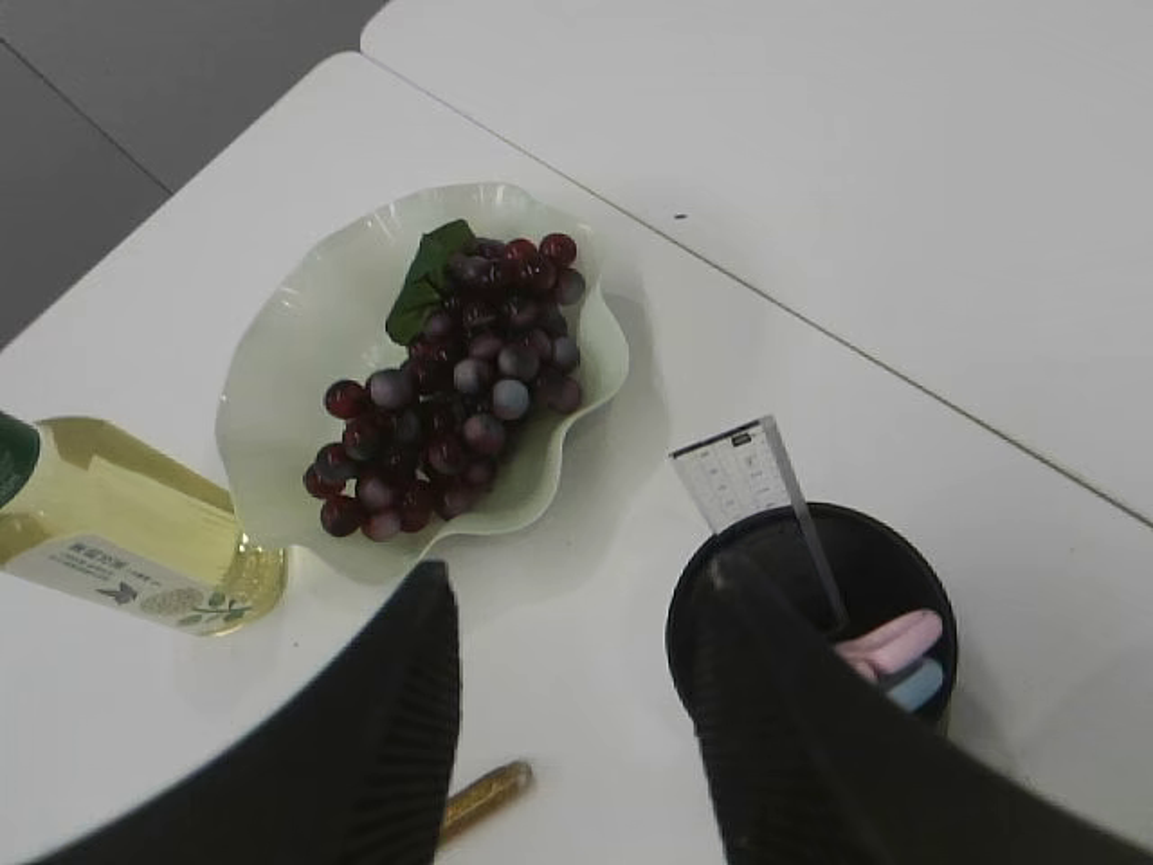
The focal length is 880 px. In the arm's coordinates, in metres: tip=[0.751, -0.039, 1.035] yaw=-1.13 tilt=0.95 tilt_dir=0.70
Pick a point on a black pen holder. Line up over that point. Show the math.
Black pen holder: pixel (910, 550)
Spot straight below the gripper: (787, 756)
Error right in the image ~ 0.053 m
Error up in the image ~ 0.047 m
Image right, in the arm's axes = (cos(yaw), sin(yaw)) = (cos(-1.13), sin(-1.13)) = (0.427, -0.904)
Image up, in the arm's axes = (-sin(yaw), cos(yaw)) = (0.904, 0.427)
Move = error right * image right + error up * image up = 0.053 * (0.427, -0.904) + 0.047 * (0.904, 0.427) = (0.065, -0.028) m
Goal = tip + move = (0.751, -0.039) + (0.065, -0.028) = (0.816, -0.067) m
Length of the move = sqrt(0.065**2 + (-0.028)**2) = 0.071 m
Lined up before moving (within 0.02 m)? 0.071 >= 0.02, so no
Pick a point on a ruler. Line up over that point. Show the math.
Ruler: pixel (748, 473)
Spot straight below the gripper: (787, 756)
Error right in the image ~ 0.012 m, ignoring height (the point only appears left of the landing spot because of the viewpoint)
Error up in the image ~ 0.064 m
Image right, in the arm's axes = (cos(yaw), sin(yaw)) = (cos(-1.13), sin(-1.13)) = (0.427, -0.904)
Image up, in the arm's axes = (-sin(yaw), cos(yaw)) = (0.904, 0.427)
Move = error right * image right + error up * image up = 0.012 * (0.427, -0.904) + 0.064 * (0.904, 0.427) = (0.063, 0.016) m
Goal = tip + move = (0.751, -0.039) + (0.063, 0.016) = (0.814, -0.023) m
Length of the move = sqrt(0.063**2 + 0.016**2) = 0.065 m
Lined up before moving (within 0.02 m)? 0.065 >= 0.02, so no
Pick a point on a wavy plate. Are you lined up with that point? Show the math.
Wavy plate: pixel (290, 345)
Spot straight below the gripper: (787, 756)
Error right in the image ~ -0.239 m
Error up in the image ~ 0.217 m
Image right, in the arm's axes = (cos(yaw), sin(yaw)) = (cos(-1.13), sin(-1.13)) = (0.427, -0.904)
Image up, in the arm's axes = (-sin(yaw), cos(yaw)) = (0.904, 0.427)
Move = error right * image right + error up * image up = -0.239 * (0.427, -0.904) + 0.217 * (0.904, 0.427) = (0.094, 0.309) m
Goal = tip + move = (0.751, -0.039) + (0.094, 0.309) = (0.845, 0.270) m
Length of the move = sqrt(0.094**2 + 0.309**2) = 0.323 m
Lined up (within 0.02 m)? 0.323 >= 0.02, so no
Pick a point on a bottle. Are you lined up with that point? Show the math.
Bottle: pixel (127, 530)
Spot straight below the gripper: (787, 756)
Error right in the image ~ -0.253 m
Error up in the image ~ 0.092 m
Image right, in the arm's axes = (cos(yaw), sin(yaw)) = (cos(-1.13), sin(-1.13)) = (0.427, -0.904)
Image up, in the arm's axes = (-sin(yaw), cos(yaw)) = (0.904, 0.427)
Move = error right * image right + error up * image up = -0.253 * (0.427, -0.904) + 0.092 * (0.904, 0.427) = (-0.025, 0.268) m
Goal = tip + move = (0.751, -0.039) + (-0.025, 0.268) = (0.726, 0.229) m
Length of the move = sqrt((-0.025)**2 + 0.268**2) = 0.269 m
Lined up (within 0.02 m)? 0.269 >= 0.02, so no
